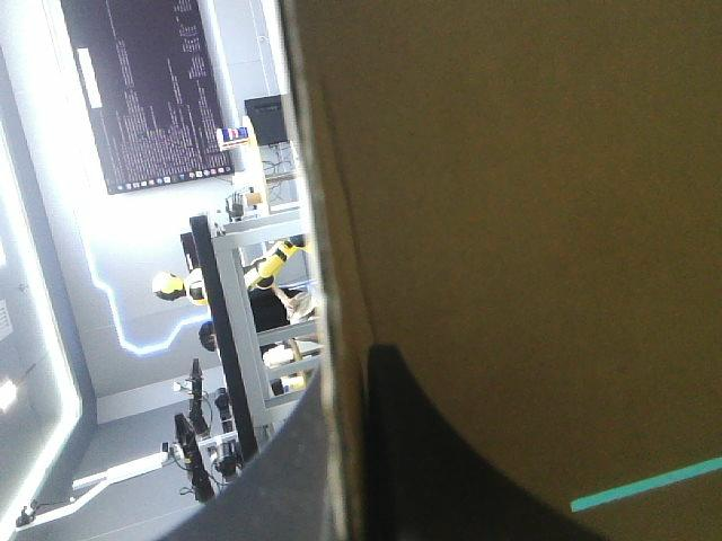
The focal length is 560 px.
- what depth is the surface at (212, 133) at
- approx. 4.85m
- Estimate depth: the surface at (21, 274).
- approx. 4.17m
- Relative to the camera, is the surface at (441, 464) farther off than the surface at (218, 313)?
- no
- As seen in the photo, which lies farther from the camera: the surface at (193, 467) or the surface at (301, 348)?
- the surface at (301, 348)
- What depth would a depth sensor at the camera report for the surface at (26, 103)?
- approx. 4.43m
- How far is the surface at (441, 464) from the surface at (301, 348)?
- approx. 3.35m
